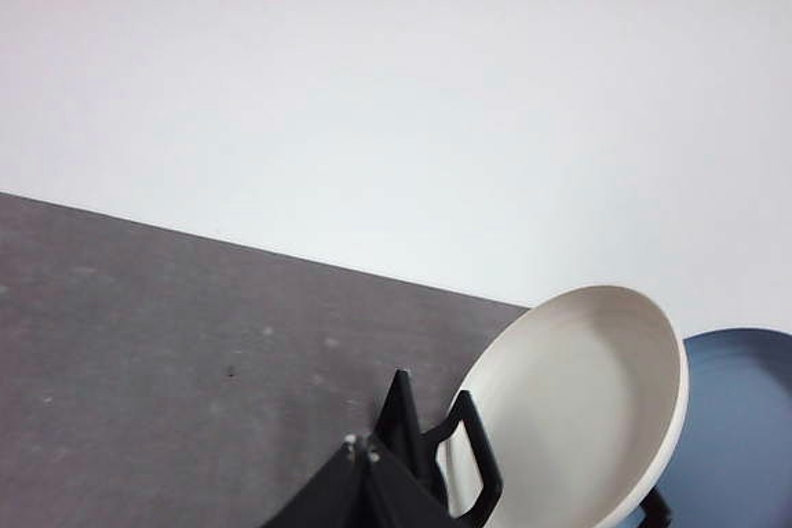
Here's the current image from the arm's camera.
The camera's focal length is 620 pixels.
Which way should you move, and how far in each direction, so you point directly at the blue plate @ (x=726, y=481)?
Answer:
Right: 0.253 m / down: 0.179 m.
How far must the end effector move forward until its tips are level with the blue plate?
Answer:
0.258 m.
